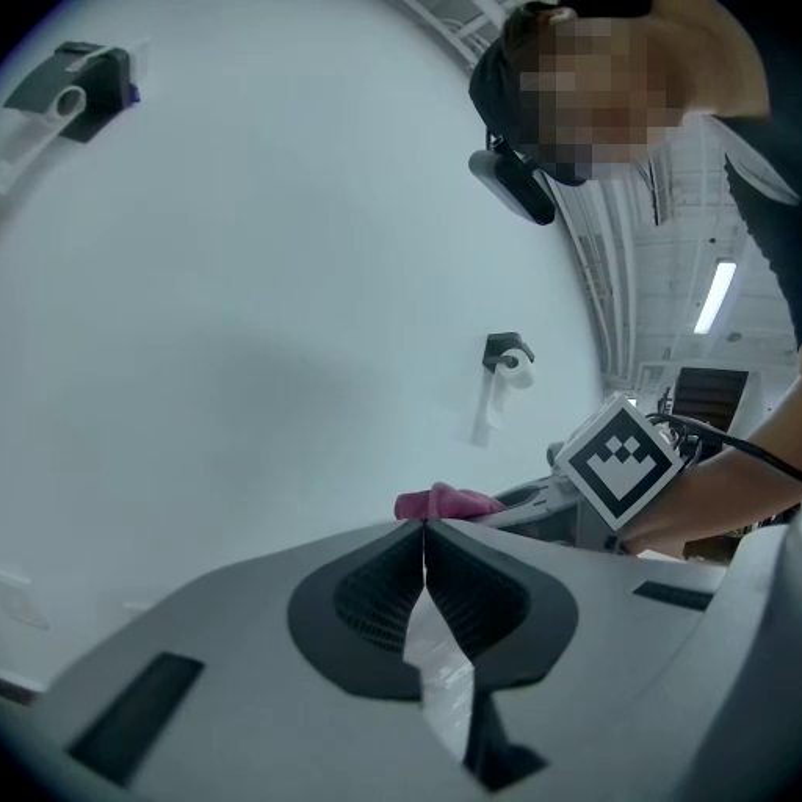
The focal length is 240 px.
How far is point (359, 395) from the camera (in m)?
0.405
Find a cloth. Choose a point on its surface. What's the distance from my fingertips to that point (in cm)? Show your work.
Where the fingertips would meet: at (437, 512), depth ≈ 11.0 cm
Cloth: at (447, 505), depth ≈ 21.0 cm
Ahead = object depth - fingertip depth = 21.0 - 11.0 = 10.0 cm
Right of the fingertips ≈ 1.7 cm
Down from the fingertips ≈ 4.2 cm
Total distance = √(ahead² + right² + down²) = √(10.0² + 1.7² + 4.2²) = 11.0 cm
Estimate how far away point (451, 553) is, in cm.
8.4
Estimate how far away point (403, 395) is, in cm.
47.4
